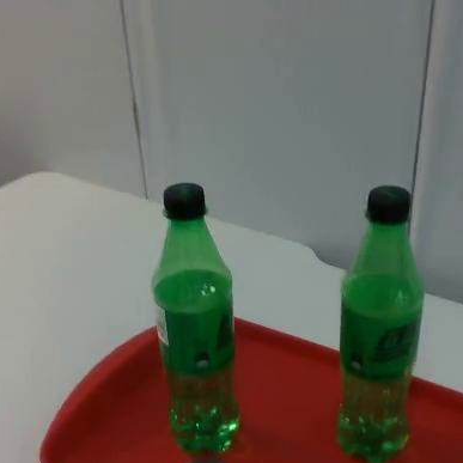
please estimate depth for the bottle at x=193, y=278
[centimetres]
Around 52.8 centimetres.

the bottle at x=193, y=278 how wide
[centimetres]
Around 5.7 centimetres.

